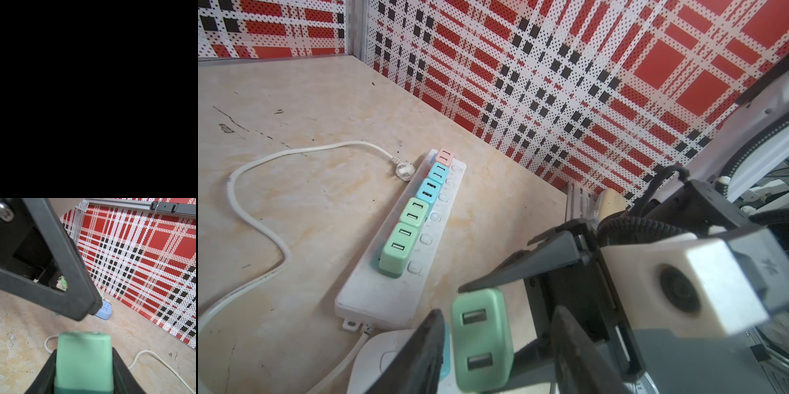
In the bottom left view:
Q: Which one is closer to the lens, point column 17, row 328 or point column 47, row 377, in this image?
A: point column 47, row 377
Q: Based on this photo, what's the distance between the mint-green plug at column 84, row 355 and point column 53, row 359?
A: roughly 2.4 cm
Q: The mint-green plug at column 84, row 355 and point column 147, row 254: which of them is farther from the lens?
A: point column 147, row 254
